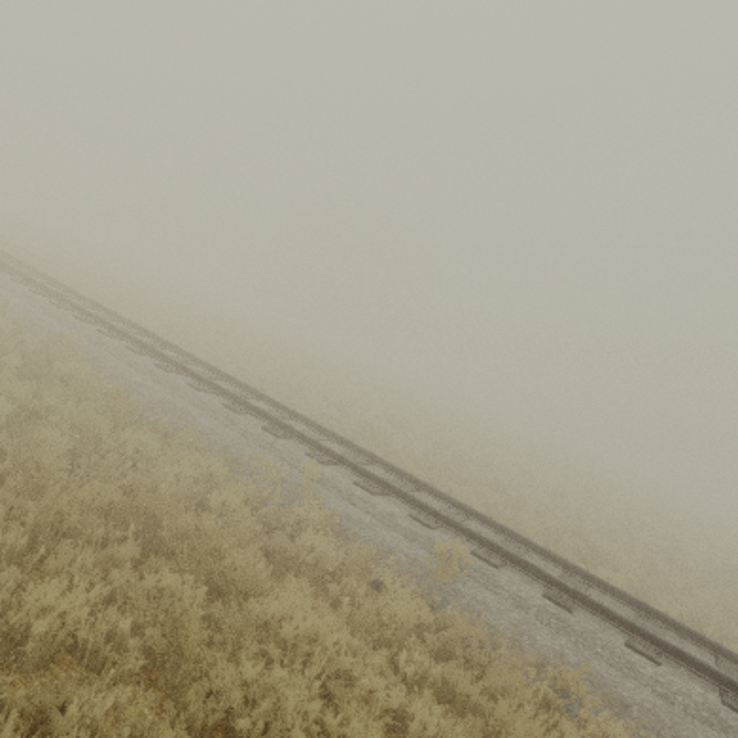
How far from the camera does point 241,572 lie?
6.22 metres

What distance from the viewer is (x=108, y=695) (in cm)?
463

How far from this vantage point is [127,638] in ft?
16.2

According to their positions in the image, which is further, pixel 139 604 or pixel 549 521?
pixel 549 521

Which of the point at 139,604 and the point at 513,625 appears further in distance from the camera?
the point at 513,625

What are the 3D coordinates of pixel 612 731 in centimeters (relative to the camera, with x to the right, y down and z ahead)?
(233, 349, 687)

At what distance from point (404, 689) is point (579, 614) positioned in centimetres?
418

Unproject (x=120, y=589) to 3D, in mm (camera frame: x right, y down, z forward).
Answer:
(-2247, 1937, 5526)

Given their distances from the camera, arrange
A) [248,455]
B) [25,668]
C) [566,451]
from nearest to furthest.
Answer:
1. [25,668]
2. [248,455]
3. [566,451]

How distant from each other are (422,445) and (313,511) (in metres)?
11.0

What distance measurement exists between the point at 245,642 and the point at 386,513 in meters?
4.92

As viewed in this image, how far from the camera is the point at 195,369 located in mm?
14306

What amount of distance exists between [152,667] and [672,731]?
5.57m

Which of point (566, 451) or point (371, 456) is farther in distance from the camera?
point (566, 451)

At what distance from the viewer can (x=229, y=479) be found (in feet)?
31.3

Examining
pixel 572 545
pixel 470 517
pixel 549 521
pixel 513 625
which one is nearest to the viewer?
pixel 513 625

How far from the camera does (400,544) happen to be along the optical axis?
9235 mm

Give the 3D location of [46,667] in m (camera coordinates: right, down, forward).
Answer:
(-2.40, 2.17, 4.58)

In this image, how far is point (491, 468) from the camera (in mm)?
22149

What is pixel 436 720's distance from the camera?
18.6 ft

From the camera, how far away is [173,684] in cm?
481
